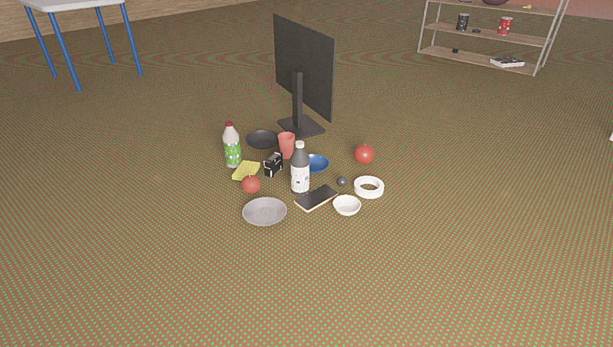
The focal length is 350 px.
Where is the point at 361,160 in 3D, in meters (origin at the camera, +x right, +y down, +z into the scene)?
(0.218, -0.051, 1.407)

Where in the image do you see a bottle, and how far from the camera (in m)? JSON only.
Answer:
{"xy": [300, 170], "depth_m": 1.203}

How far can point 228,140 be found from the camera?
1.342 m

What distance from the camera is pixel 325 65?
1.350 m

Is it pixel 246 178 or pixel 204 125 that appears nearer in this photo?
pixel 246 178

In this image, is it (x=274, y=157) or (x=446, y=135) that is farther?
(x=446, y=135)

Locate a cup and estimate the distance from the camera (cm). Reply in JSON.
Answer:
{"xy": [286, 144], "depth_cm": 142.0}

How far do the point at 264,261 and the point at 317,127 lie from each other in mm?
840

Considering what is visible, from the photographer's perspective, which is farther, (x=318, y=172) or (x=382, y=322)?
(x=318, y=172)

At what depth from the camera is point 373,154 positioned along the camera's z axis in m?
1.409

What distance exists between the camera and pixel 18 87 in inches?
83.16

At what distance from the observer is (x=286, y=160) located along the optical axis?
146.3 cm

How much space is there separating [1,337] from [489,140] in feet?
5.978

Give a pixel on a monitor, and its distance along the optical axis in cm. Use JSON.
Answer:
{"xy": [304, 74], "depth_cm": 152.0}

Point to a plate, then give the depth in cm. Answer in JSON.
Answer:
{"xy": [264, 211], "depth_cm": 118.9}

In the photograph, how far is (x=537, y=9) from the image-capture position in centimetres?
228.0

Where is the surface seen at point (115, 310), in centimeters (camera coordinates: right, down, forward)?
(-47.9, 34.3, 88.1)

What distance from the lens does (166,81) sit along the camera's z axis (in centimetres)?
221.7

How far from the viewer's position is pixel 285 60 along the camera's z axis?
1649 millimetres

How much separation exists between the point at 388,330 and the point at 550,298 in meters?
0.449

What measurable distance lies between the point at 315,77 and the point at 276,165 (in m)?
0.405
